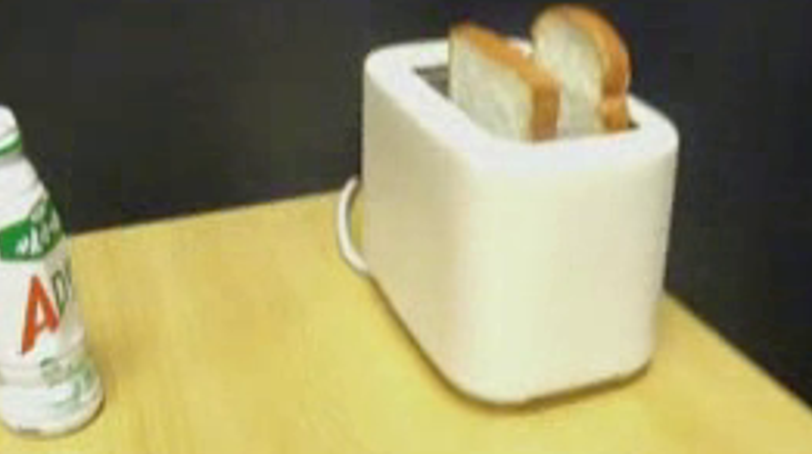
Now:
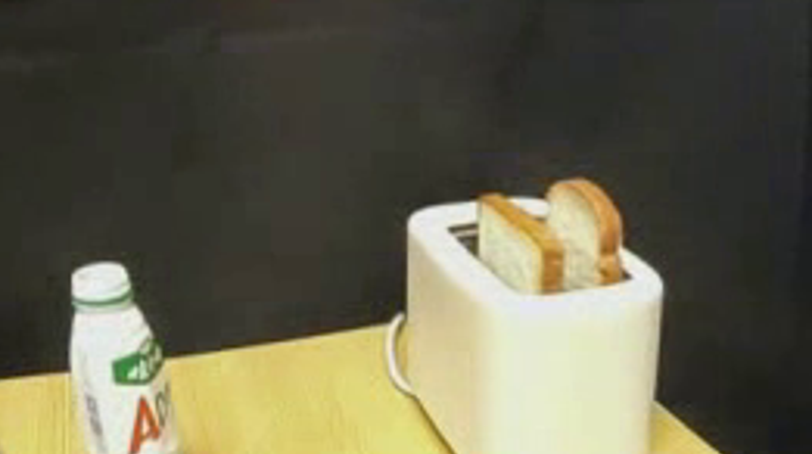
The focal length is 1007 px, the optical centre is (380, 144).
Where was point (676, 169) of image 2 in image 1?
[672, 20]
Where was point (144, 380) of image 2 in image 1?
[36, 256]
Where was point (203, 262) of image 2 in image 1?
[120, 120]
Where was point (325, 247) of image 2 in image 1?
[265, 101]
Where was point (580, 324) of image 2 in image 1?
[576, 182]
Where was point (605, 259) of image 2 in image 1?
[606, 104]
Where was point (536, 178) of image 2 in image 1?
[519, 11]
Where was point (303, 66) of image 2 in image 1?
out of view
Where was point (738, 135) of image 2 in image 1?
out of view
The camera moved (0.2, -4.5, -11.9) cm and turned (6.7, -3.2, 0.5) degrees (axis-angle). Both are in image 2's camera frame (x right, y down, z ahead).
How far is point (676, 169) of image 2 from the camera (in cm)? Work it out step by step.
Match in image 1: (672, 20)
Lens distortion: too large to triangulate
Depth ≈ 102.2 cm
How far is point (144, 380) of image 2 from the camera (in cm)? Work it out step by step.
Match in image 1: (36, 256)
Lens distortion: too large to triangulate
Depth ≈ 60.5 cm
